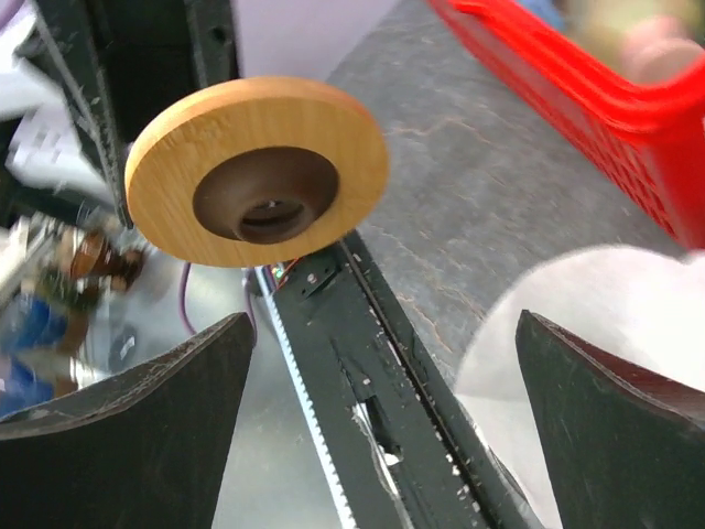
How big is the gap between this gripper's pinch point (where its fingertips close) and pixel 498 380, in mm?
70

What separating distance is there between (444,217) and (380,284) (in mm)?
103

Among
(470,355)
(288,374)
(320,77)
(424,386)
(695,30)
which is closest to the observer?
(470,355)

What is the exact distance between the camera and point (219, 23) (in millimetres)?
233

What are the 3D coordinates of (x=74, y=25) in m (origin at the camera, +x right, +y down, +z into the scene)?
(-0.119, -0.103, 0.213)

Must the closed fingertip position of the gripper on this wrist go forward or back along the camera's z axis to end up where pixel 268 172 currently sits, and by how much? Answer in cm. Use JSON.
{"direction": "forward", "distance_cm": 5.4}

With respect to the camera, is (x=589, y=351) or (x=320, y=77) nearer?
(x=589, y=351)

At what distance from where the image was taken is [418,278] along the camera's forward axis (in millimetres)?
499

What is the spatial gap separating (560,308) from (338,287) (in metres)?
0.400

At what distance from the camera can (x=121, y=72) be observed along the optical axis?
9.76 inches

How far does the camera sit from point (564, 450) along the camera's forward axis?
0.107 metres

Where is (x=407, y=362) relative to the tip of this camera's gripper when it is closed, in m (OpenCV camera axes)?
(0.046, 0.080, 0.324)

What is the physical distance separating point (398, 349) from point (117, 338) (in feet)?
1.942

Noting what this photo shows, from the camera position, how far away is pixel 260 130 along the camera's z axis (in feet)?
0.621

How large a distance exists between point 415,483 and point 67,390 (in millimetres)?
550

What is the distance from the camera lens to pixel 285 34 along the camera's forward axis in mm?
757

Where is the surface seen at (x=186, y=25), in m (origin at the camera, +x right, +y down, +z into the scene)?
(-0.083, -0.120, 0.245)

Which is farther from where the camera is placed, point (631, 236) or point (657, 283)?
point (631, 236)

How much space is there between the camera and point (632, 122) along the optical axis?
169mm

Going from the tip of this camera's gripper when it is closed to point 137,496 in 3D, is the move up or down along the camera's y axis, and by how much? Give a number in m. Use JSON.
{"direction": "down", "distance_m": 0.022}

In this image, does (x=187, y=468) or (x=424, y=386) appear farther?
(x=424, y=386)

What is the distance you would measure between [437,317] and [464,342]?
4.0cm

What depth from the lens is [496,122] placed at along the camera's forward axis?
1.679ft

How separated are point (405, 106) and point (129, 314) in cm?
60.1

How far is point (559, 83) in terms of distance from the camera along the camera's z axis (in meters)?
0.198

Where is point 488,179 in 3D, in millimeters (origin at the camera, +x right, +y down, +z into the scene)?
(144, -90, 491)

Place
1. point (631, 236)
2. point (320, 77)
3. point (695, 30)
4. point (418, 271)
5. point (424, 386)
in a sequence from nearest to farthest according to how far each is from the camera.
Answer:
point (695, 30) < point (631, 236) < point (424, 386) < point (418, 271) < point (320, 77)
